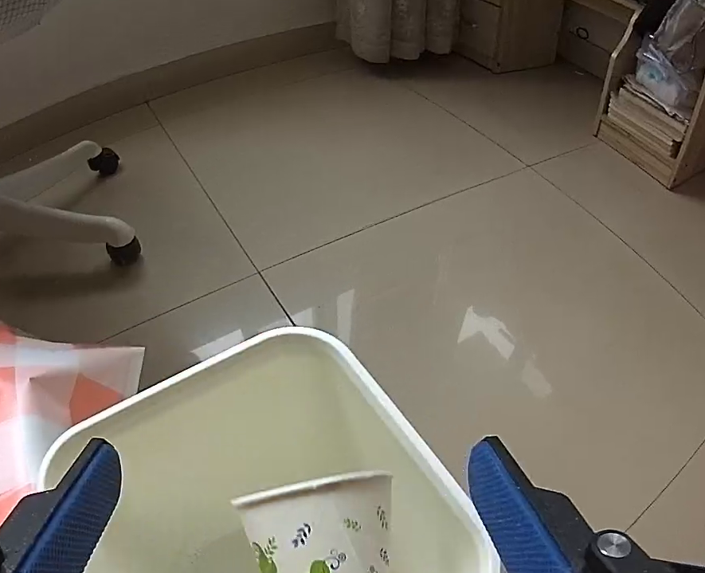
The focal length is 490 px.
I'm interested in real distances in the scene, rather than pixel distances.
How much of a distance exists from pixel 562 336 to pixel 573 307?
0.064m

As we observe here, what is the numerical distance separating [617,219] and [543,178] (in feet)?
0.563

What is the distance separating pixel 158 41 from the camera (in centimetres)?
109.9

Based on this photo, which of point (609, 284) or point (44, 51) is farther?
point (44, 51)

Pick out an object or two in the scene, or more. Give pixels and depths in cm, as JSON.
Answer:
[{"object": "bin", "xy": [425, 457], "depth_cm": 26.4}, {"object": "paper cup", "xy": [322, 561], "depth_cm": 21.0}]

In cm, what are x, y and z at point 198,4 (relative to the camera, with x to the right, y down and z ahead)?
(-37.7, -74.5, 108.6)

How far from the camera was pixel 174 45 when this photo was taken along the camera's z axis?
1.129 metres

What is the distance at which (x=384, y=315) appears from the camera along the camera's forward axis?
687 millimetres

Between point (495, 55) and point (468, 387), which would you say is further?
point (495, 55)

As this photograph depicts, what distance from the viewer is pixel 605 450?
1.781 ft

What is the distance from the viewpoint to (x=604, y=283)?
2.416ft

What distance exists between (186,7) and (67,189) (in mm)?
576

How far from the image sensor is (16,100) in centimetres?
96.5

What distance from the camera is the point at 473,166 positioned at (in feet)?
3.093

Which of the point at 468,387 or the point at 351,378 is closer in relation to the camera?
the point at 351,378

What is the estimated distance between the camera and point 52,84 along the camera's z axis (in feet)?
3.285

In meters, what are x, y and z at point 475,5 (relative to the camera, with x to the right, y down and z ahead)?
(0.362, -0.780, 1.182)

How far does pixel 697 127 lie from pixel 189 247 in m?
1.049
